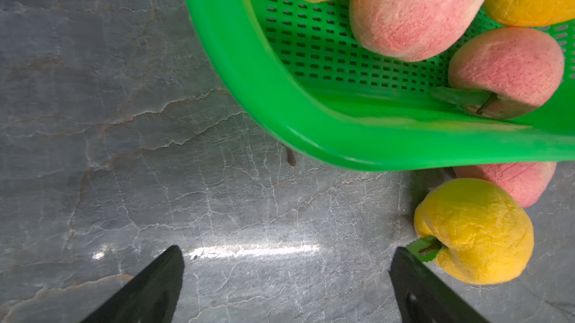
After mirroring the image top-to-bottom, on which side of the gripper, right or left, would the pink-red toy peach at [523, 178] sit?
Right.

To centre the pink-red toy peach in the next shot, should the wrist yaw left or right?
Right.

